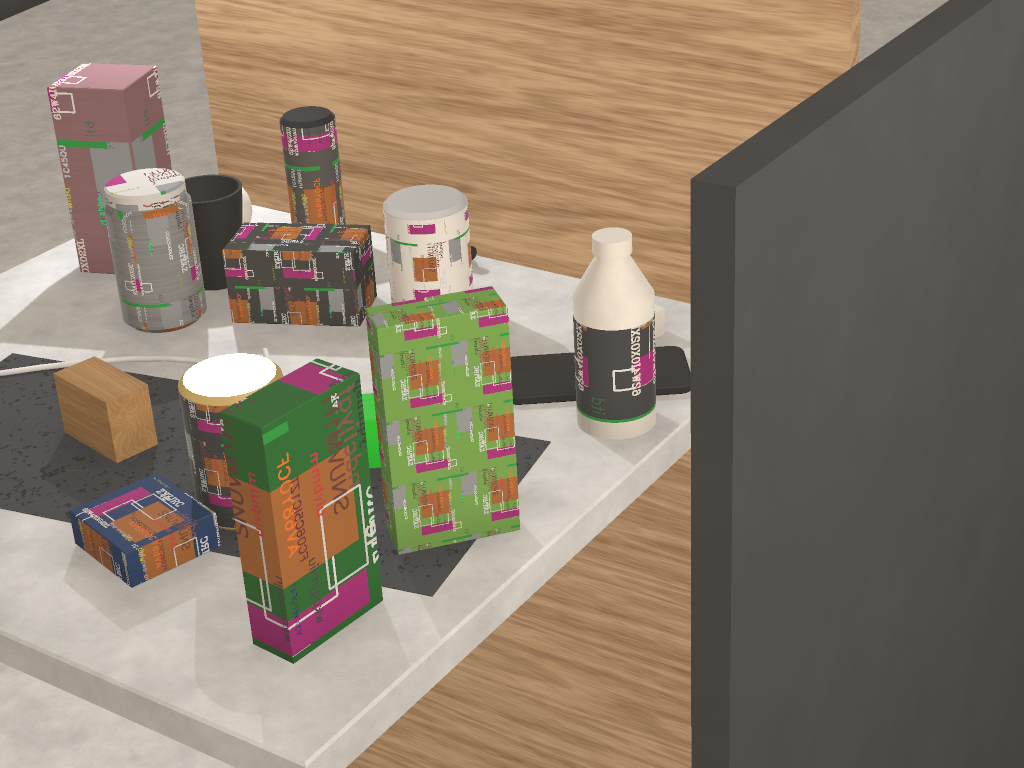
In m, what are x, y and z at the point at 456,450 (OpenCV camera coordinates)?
(-0.038, 0.046, 1.184)

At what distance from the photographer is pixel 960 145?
88.4 centimetres

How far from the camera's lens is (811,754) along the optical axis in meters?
0.90

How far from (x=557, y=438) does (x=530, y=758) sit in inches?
32.07

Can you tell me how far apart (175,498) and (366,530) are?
0.598 feet

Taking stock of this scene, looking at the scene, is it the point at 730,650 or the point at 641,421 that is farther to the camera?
the point at 641,421

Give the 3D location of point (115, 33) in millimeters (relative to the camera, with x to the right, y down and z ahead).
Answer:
(-1234, -1090, 5375)

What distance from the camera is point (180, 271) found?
4.992ft

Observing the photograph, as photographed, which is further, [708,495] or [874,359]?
[874,359]

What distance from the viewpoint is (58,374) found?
1362 millimetres

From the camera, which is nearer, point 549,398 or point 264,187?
point 549,398

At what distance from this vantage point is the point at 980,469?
3.452ft

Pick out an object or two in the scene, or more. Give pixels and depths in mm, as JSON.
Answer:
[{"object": "can", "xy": [427, 242], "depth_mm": 1481}]

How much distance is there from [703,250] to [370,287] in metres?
0.90

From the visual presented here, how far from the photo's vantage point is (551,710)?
6.541 feet

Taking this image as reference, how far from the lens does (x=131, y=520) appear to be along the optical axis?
121.2cm

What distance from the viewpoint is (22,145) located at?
4.50 meters

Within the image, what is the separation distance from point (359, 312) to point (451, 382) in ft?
1.27
